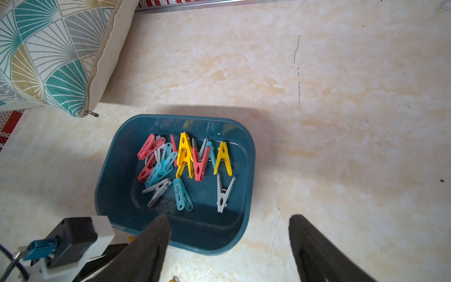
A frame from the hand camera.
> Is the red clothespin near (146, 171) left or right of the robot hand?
left
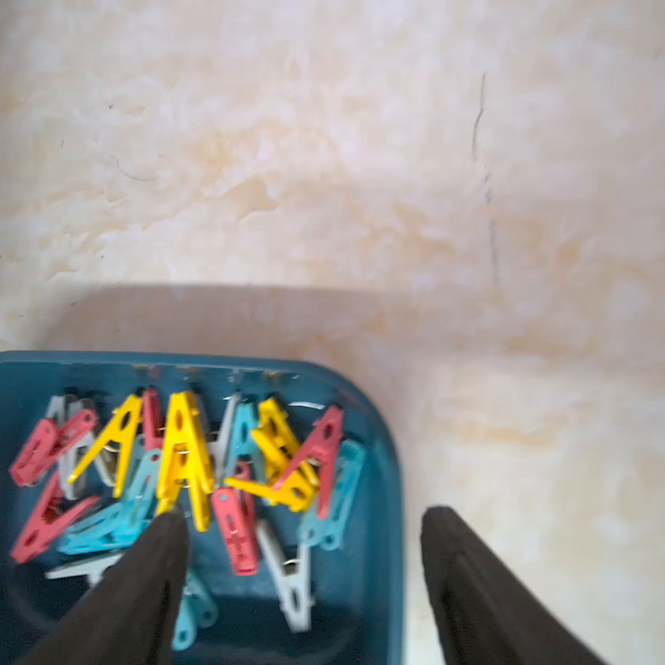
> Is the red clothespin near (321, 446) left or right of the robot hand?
right
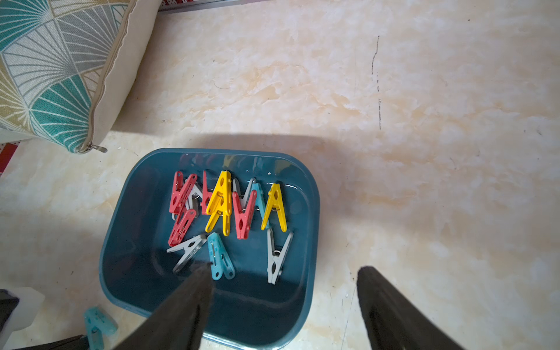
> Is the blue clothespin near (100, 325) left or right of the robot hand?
left
